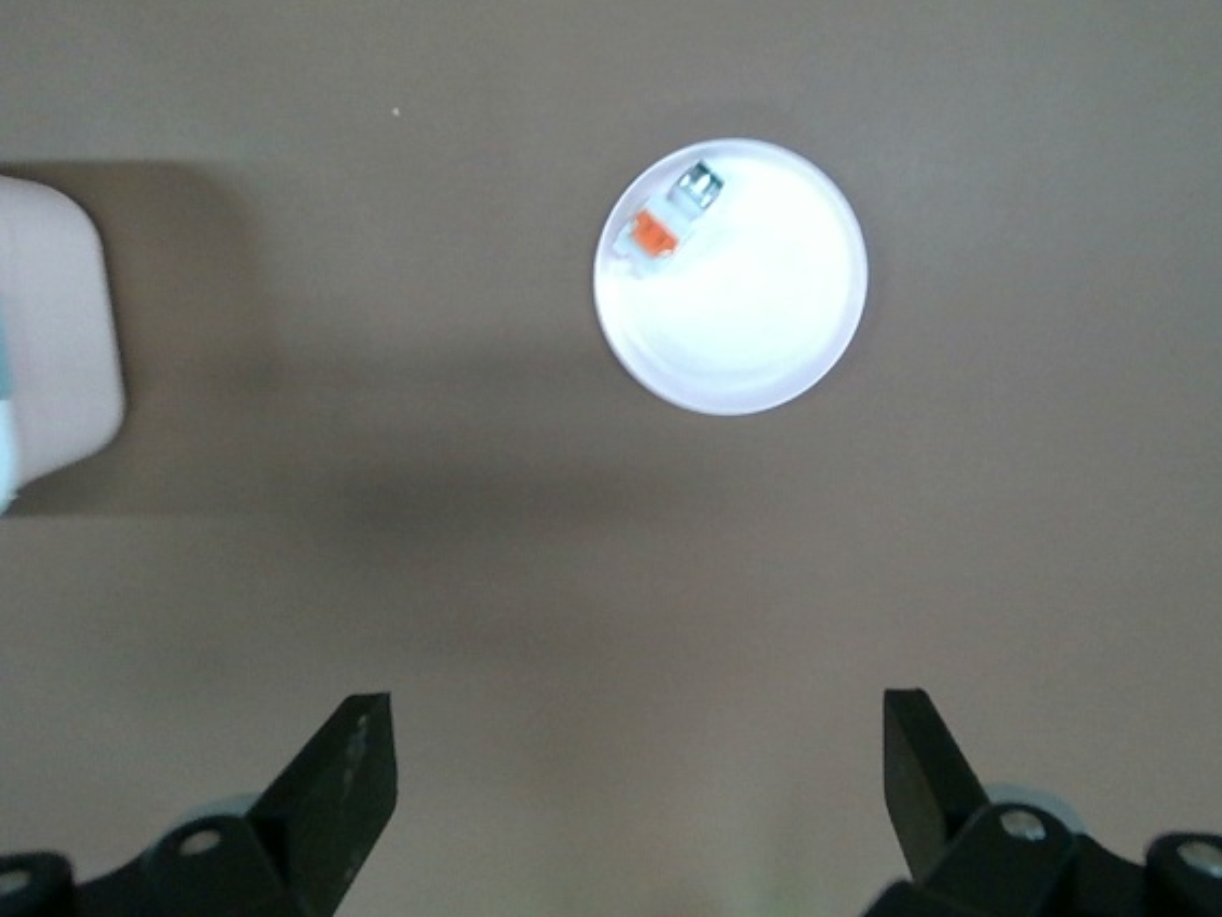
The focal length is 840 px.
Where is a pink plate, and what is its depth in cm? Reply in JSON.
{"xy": [756, 317], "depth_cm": 58.4}
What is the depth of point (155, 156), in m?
0.582
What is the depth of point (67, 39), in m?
0.570
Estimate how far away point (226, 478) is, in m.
0.624
